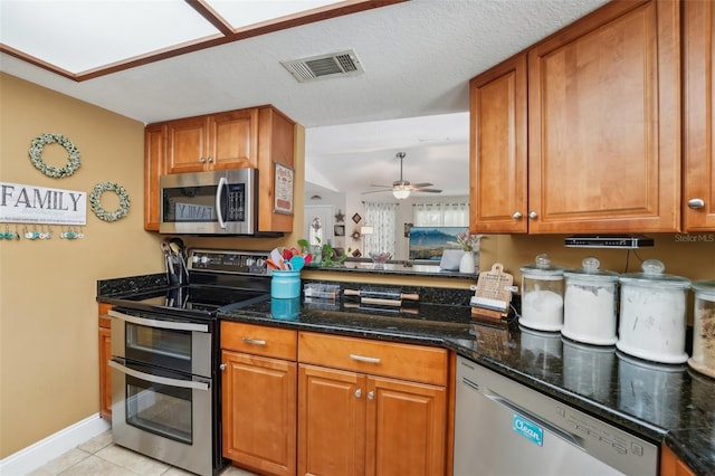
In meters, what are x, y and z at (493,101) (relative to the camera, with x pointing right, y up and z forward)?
(0.64, 0.64, 1.47)

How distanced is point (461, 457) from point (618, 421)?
0.64 meters

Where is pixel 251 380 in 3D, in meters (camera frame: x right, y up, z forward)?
(-0.52, -0.71, 1.56)

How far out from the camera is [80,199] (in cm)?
191

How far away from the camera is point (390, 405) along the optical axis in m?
1.34

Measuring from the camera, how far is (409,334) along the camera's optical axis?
4.34ft

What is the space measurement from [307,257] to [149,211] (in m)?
1.25

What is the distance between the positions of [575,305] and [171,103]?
240 cm

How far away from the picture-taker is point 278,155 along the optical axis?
2.08 m

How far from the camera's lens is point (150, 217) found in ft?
7.53

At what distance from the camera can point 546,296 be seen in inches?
54.0

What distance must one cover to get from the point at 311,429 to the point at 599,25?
6.51ft

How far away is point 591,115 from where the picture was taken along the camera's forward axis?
3.69ft

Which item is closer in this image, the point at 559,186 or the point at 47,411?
the point at 559,186

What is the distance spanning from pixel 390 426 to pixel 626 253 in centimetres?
126

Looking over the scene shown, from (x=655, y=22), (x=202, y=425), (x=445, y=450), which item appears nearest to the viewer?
(x=655, y=22)

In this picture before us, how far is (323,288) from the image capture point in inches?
80.2

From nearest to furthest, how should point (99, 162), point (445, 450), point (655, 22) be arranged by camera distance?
point (655, 22) → point (445, 450) → point (99, 162)

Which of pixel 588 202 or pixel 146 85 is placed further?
pixel 146 85

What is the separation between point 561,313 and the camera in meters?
1.36

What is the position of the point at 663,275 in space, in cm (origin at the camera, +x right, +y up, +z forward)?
(107, -13, 110)

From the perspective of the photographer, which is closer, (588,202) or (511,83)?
(588,202)

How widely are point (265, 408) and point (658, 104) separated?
1.94m
